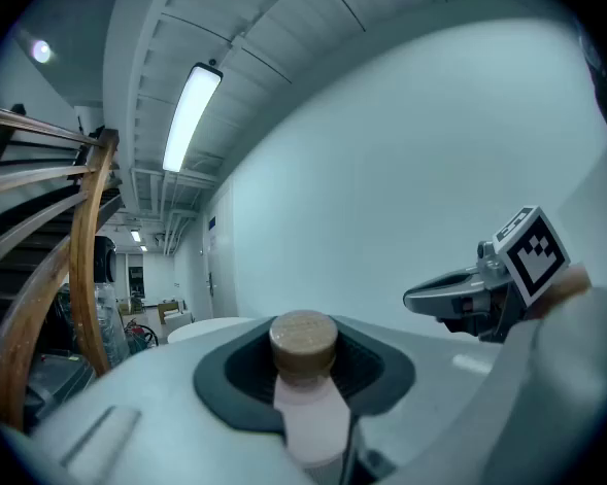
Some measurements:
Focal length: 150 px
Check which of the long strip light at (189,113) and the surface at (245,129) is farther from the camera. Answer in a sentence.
Of the long strip light at (189,113) and the surface at (245,129), the one sitting further away is the surface at (245,129).

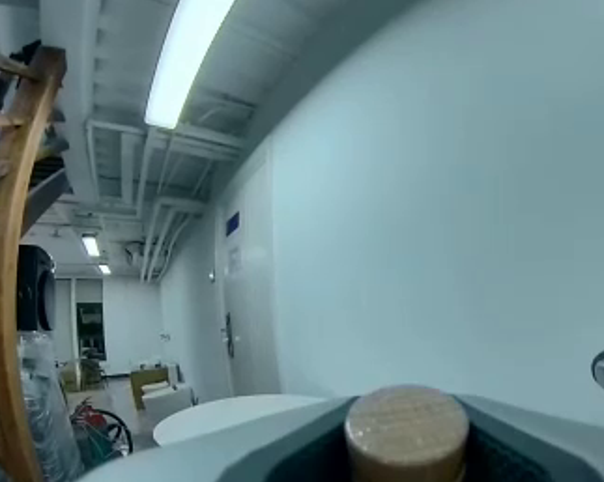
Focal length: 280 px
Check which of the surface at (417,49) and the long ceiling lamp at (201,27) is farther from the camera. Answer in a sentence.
Of the surface at (417,49) and the long ceiling lamp at (201,27), the one sitting further away is the long ceiling lamp at (201,27).

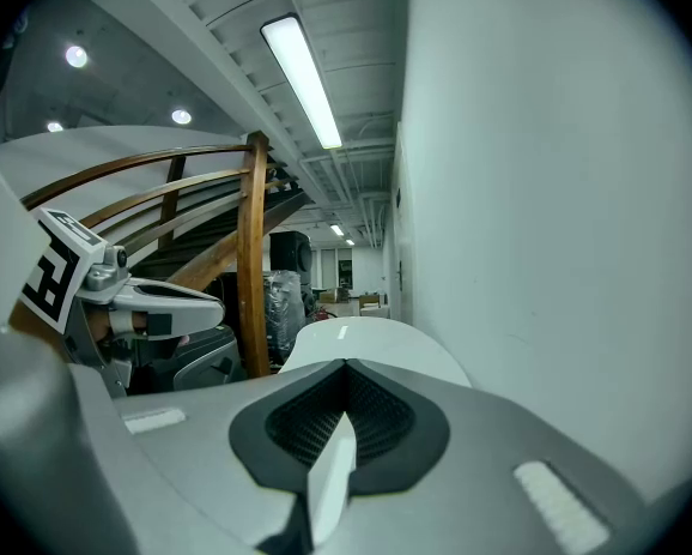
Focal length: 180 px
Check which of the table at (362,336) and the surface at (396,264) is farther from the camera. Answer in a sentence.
Of the table at (362,336) and the surface at (396,264), the one sitting further away is the surface at (396,264).

